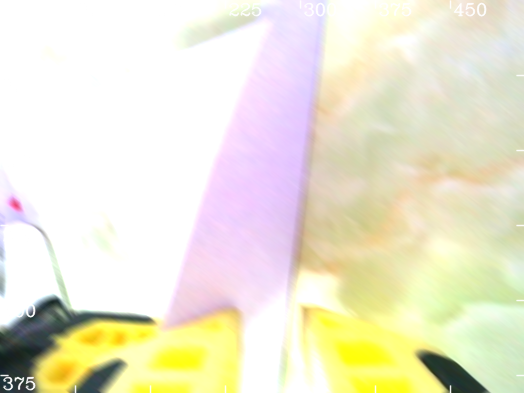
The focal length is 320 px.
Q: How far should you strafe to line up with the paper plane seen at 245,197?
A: left 0.007 m
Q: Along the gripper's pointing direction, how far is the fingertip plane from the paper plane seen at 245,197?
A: 0.019 m
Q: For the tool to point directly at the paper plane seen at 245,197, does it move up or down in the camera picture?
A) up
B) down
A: A) up
